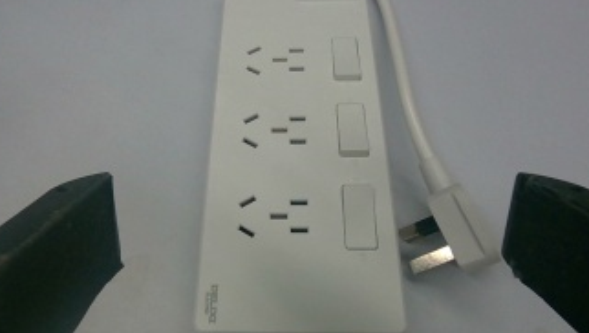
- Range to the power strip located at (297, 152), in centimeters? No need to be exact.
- I'd say 19 cm.
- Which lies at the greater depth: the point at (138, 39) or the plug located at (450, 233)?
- The more distant is the point at (138, 39).
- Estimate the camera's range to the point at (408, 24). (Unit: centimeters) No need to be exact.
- Its depth is about 26 cm.
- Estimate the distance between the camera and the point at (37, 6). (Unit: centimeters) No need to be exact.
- Maybe 27 cm.
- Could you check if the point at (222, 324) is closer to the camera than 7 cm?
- No.
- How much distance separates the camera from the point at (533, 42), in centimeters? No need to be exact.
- 25 cm.
